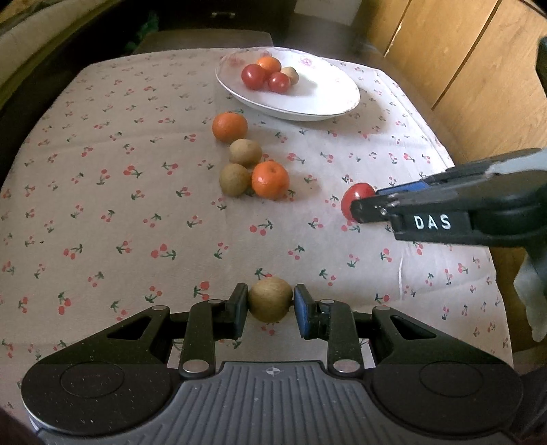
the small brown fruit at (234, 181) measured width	2.6 cm
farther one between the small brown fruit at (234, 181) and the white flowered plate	The white flowered plate
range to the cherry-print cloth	18.7 cm
